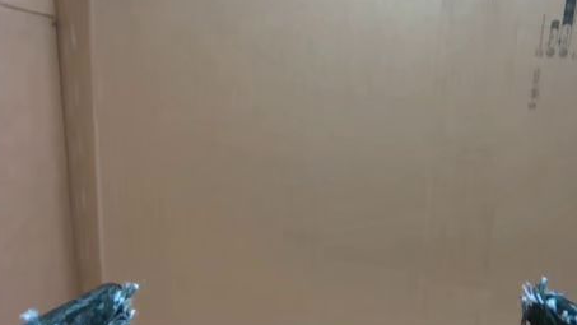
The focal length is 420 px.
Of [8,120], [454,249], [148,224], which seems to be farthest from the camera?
[148,224]

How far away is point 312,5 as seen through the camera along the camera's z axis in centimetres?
76.5

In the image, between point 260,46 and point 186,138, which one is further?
point 186,138

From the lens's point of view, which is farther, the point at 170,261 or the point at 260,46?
the point at 170,261

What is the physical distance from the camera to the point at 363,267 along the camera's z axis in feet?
2.808

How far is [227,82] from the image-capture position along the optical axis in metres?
0.811

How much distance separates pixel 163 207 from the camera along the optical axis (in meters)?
0.877

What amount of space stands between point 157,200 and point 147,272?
16.1 cm

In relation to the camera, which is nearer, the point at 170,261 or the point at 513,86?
the point at 513,86

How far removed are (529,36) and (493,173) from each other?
271 mm

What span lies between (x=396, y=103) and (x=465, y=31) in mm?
185

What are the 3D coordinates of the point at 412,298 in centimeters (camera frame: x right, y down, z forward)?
(26.4, 29.1, 85.8)

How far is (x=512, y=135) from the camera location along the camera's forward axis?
0.768 meters

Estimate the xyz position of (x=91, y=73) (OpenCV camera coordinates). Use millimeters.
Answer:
(-376, -172, 840)

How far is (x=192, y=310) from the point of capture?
36.11 inches

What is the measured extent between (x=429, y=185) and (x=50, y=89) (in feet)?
2.518

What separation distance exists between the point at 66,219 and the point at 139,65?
1.199ft

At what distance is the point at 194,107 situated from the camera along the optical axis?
82.8 centimetres

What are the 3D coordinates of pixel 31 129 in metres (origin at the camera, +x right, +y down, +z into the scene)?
(-0.464, -0.060, 0.804)

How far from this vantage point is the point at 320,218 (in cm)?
84.5

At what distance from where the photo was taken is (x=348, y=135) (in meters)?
0.804

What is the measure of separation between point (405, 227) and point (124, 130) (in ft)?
1.952

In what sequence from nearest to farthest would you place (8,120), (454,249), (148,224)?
(8,120) → (454,249) → (148,224)
